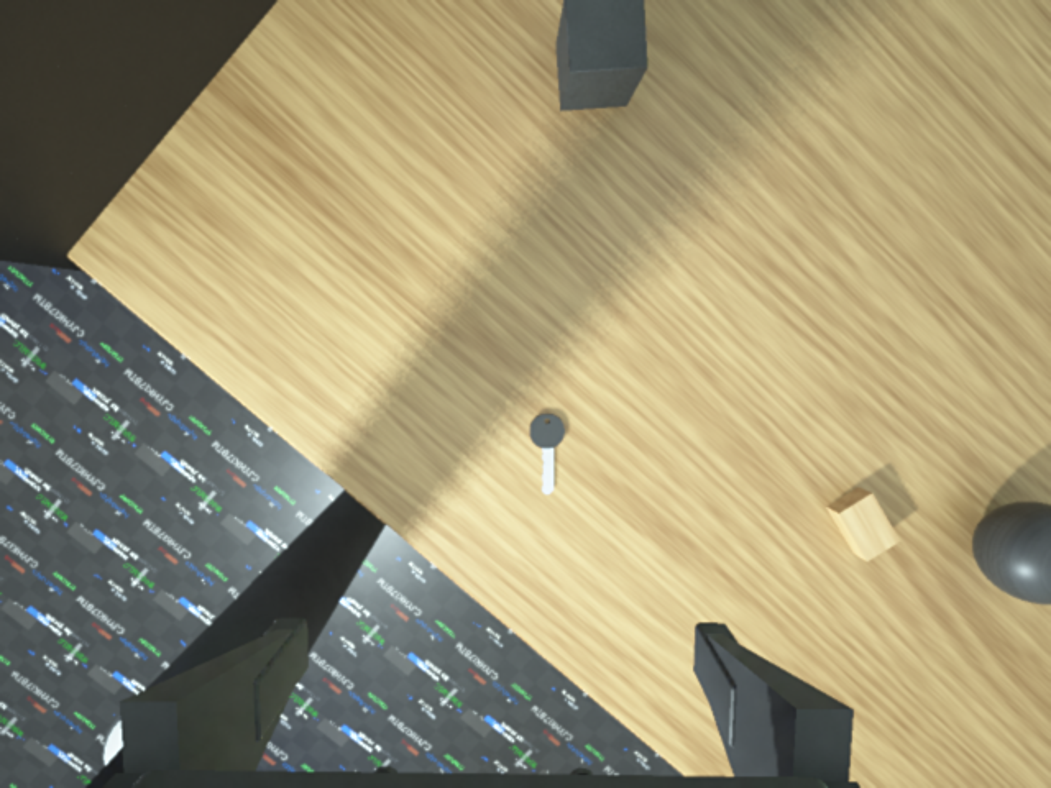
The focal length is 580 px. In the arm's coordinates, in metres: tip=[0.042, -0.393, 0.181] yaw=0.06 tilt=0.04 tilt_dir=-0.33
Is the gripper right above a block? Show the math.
Block: at (600, 53)
Where the gripper would land: (503, 458)
Offset right in the image ≈ 0.054 m
Offset up in the image ≈ 0.240 m
Image right, in the arm's axes = (cos(yaw), sin(yaw)) = (cos(0.06), sin(0.06)) = (0.998, 0.060)
Image up, in the arm's axes = (-sin(yaw), cos(yaw)) = (-0.060, 0.998)
Move = offset right × image right + offset up × image up = 0.054 × (0.998, 0.060) + 0.240 × (-0.060, 0.998) = (0.039, 0.243) m
New position = tip + move = (0.042, -0.393) + (0.039, 0.243) = (0.081, -0.150) m
Distance to move = √(0.039² + 0.243²) = 0.246 m
Lined up (within 0.02 m)? 0.246 ≥ 0.02, so no
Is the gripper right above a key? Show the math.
Key: at (547, 444)
Where the gripper would land: (503, 458)
Offset right in the image ≈ 0.031 m
Offset up in the image ≈ 0.011 m
Image right, in the arm's axes = (cos(yaw), sin(yaw)) = (cos(0.06), sin(0.06)) = (0.998, 0.060)
Image up, in the arm's axes = (-sin(yaw), cos(yaw)) = (-0.060, 0.998)
Move = offset right × image right + offset up × image up = 0.031 × (0.998, 0.060) + 0.011 × (-0.060, 0.998) = (0.030, 0.013) m
New position = tip + move = (0.042, -0.393) + (0.030, 0.013) = (0.072, -0.380) m
Distance to move = √(0.030² + 0.013²) = 0.033 m
Lined up (within 0.02 m)? 0.033 ≥ 0.02, so no
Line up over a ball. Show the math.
Ball: at (1017, 550)
Where the gripper would land: (503, 458)
Offset right in the image ≈ 0.327 m
Offset up in the image ≈ -0.049 m
Image right, in the arm's axes = (cos(yaw), sin(yaw)) = (cos(0.06), sin(0.06)) = (0.998, 0.060)
Image up, in the arm's axes = (-sin(yaw), cos(yaw)) = (-0.060, 0.998)
Move = offset right × image right + offset up × image up = 0.327 × (0.998, 0.060) + (-0.049) × (-0.060, 0.998) = (0.329, -0.029) m
New position = tip + move = (0.042, -0.393) + (0.329, -0.029) = (0.371, -0.422) m
Distance to move = √(0.329² + (-0.029)²) = 0.330 m
Lined up already (within 0.02 m)? 0.330 ≥ 0.02, so no
